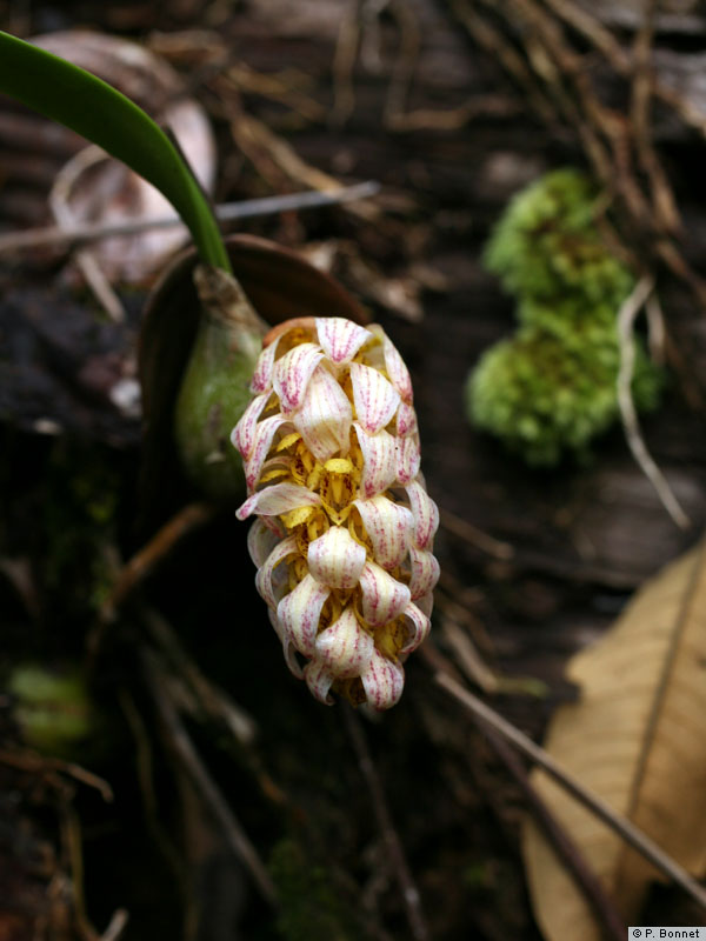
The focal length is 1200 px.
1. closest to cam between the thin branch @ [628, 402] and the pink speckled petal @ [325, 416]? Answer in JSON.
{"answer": "pink speckled petal"}
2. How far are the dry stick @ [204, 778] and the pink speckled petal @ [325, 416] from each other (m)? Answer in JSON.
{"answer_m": 0.062}
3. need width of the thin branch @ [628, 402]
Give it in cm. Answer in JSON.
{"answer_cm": 0.2}
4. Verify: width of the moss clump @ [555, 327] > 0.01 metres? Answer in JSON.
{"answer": true}
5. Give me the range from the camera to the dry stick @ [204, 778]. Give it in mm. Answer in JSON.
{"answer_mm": 159}
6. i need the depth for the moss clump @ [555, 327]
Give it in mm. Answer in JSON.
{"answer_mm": 181}
